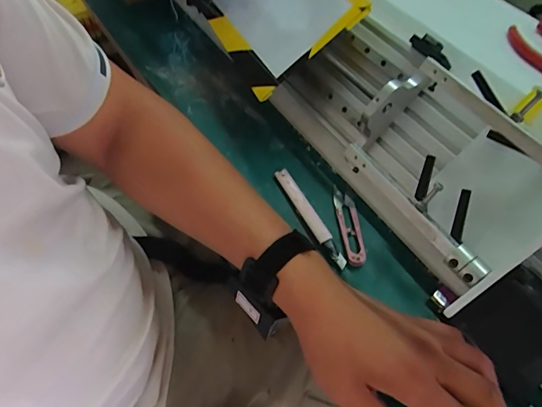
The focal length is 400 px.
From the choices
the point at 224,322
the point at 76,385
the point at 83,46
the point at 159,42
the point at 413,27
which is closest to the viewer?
the point at 76,385

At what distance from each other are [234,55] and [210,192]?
20.8 cm

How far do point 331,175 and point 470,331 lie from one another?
9.96 inches

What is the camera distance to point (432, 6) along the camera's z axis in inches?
20.22

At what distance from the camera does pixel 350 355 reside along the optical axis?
29.9 centimetres

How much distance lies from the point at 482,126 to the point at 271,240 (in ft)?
0.692

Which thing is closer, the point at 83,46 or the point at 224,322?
the point at 83,46

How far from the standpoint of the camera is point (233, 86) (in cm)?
54.6

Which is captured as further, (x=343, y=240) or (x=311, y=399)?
(x=311, y=399)

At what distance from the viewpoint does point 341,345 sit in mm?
302

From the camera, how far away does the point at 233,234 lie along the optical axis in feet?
1.136

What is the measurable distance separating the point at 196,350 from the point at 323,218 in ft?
0.795

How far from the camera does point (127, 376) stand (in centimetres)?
37.1

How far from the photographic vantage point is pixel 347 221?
16.91 inches

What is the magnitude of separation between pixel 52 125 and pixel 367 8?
308 mm

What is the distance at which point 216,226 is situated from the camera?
352mm

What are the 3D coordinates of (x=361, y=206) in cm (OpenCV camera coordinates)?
(10.2, 0.3, 44.6)

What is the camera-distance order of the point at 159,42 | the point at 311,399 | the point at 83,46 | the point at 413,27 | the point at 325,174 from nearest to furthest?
the point at 83,46
the point at 413,27
the point at 325,174
the point at 159,42
the point at 311,399

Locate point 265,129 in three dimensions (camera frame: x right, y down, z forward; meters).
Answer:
(-0.008, -0.094, 0.503)

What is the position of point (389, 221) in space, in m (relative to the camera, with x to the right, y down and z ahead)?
(0.126, 0.020, 0.421)

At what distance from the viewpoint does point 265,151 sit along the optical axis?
0.481 meters

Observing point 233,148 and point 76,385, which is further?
point 233,148

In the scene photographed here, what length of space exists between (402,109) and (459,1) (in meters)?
0.191
